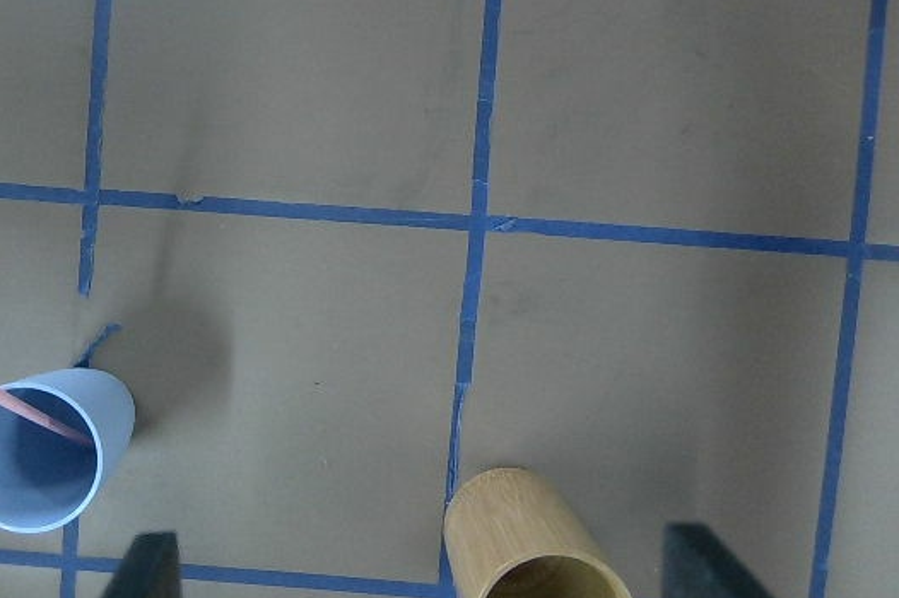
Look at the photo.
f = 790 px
Query: How far ahead of your fingertips is the cup near x=31, y=450, counting only the way the gripper faces?
Result: About 30.6 cm, forward only.
Query: sideways offset the cup near x=31, y=450 vs gripper
Result: Probably 20.7 cm to the left.
